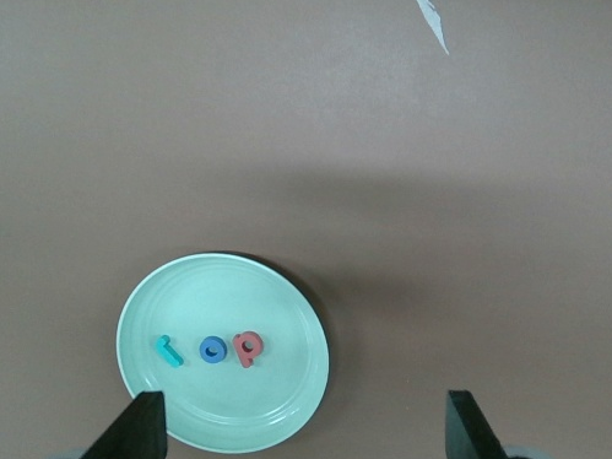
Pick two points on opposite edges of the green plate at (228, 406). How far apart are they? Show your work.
Actual span ≈ 19.7 cm
Opposite edges: (149, 274), (299, 429)
Span in pixels = sqrt((299 - 149)^2 + (429 - 274)^2) = 216 px
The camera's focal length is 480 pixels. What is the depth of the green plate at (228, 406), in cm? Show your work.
Distance from the camera = focal length * actual span / span in pixels = 480 * 19.7 / 216 = 43.8 cm
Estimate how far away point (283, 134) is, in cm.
41.2
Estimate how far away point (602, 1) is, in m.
0.37
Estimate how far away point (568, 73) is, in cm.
38.1
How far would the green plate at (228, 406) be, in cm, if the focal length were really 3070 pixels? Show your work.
Distance from the camera = focal length * actual span / span in pixels = 3070 * 19.7 / 216 = 280.0 cm
